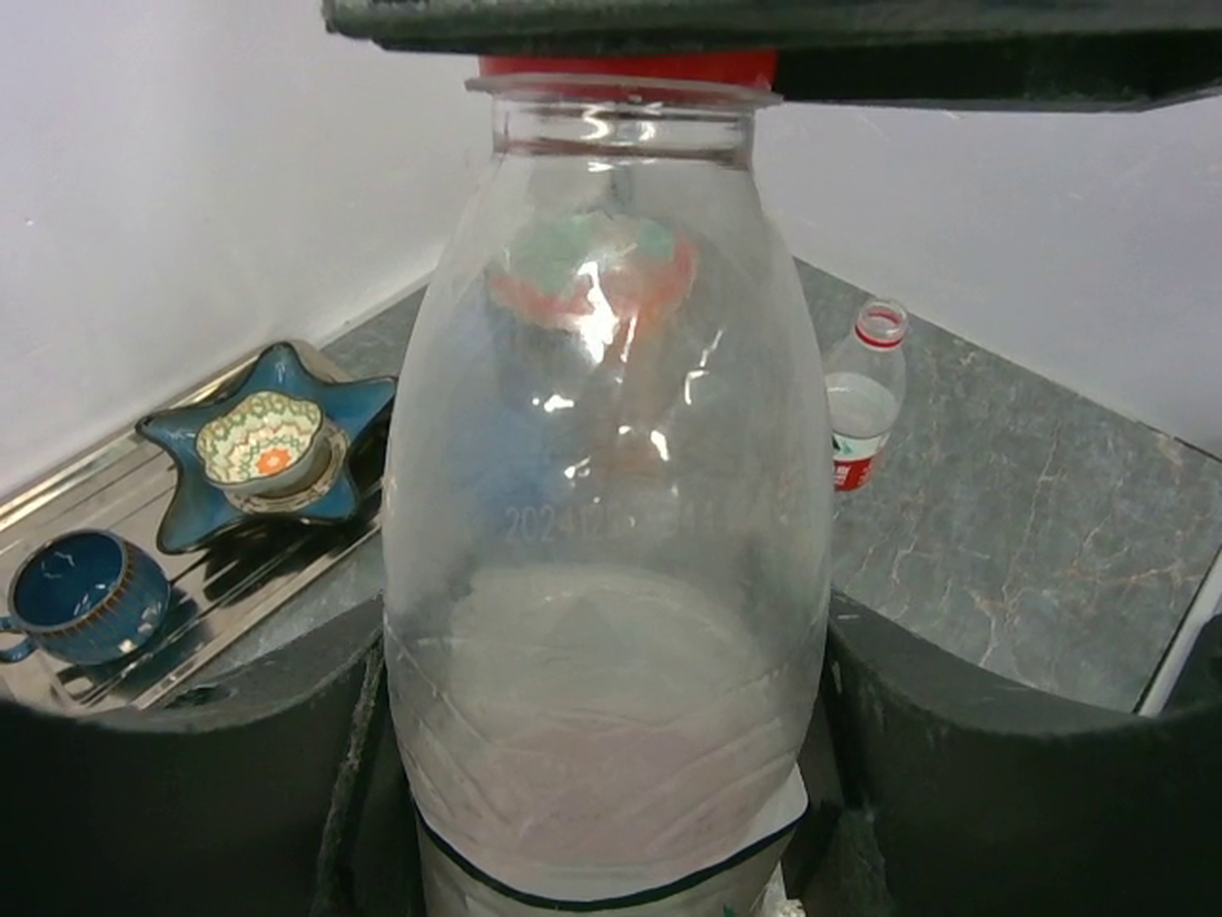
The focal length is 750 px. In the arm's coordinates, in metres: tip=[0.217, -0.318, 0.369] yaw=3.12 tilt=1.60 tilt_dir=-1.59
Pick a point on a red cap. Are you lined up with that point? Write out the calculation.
Red cap: pixel (739, 67)
Where the gripper would land if lowered straight down: (643, 912)
Offset right in the picture: about 0.016 m
Offset up in the picture: about -0.010 m (measured in the arm's xy plane; from this camera angle, the point appears above the landing spot)
Picture right, in the arm's axes = (cos(yaw), sin(yaw)) = (cos(3.12), sin(3.12)) = (-1.000, 0.022)
Picture up, in the arm's axes = (-sin(yaw), cos(yaw)) = (-0.022, -1.000)
Move = offset right * picture right + offset up * picture up = 0.016 * (-1.000, 0.022) + (-0.010) * (-0.022, -1.000) = (-0.016, 0.010) m
Target = tip + move = (0.217, -0.318) + (-0.016, 0.010) = (0.201, -0.308) m
Length of the move = sqrt((-0.016)^2 + 0.010^2) = 0.019 m
Lined up (within 0.02 m)? 0.019 < 0.02, so yes
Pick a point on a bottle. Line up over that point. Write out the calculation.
Bottle: pixel (867, 371)
Where the gripper would land if lowered straight down: (643, 912)
Offset right in the picture: about 0.154 m
Offset up in the picture: about 0.279 m
Picture right, in the arm's axes = (cos(yaw), sin(yaw)) = (cos(3.12), sin(3.12)) = (-1.000, 0.022)
Picture up, in the arm's axes = (-sin(yaw), cos(yaw)) = (-0.022, -1.000)
Move = offset right * picture right + offset up * picture up = 0.154 * (-1.000, 0.022) + 0.279 * (-0.022, -1.000) = (-0.160, -0.276) m
Target = tip + move = (0.217, -0.318) + (-0.160, -0.276) = (0.057, -0.594) m
Length of the move = sqrt((-0.160)^2 + (-0.276)^2) = 0.319 m
Lined up before the move (within 0.02 m)? 0.319 >= 0.02, so no
